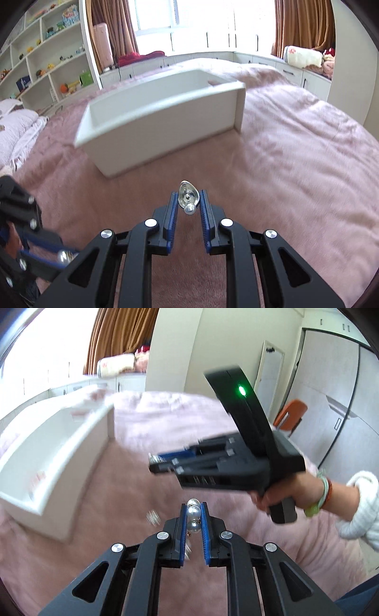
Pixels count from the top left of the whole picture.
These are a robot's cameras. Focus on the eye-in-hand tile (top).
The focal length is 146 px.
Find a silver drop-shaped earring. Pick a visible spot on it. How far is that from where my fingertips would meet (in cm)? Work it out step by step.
Where the fingertips would meet: at (190, 197), depth ~ 12.9 cm
Silver drop-shaped earring: at (188, 196), depth ~ 11.5 cm
Ahead = object depth - fingertip depth = 11.5 - 12.9 = -1.4 cm
Right of the fingertips ~ -0.2 cm
Down from the fingertips ~ -0.5 cm
Straight-line distance = sqrt(ahead**2 + right**2 + down**2) = sqrt((-1.4)**2 + (-0.2)**2 + (-0.5)**2) = 1.5 cm
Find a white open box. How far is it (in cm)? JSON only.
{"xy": [163, 118], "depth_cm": 20.7}
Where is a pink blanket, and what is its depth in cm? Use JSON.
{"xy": [296, 170], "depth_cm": 20.8}
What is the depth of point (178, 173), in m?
0.233
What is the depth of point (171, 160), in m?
0.254
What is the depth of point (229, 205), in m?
0.187
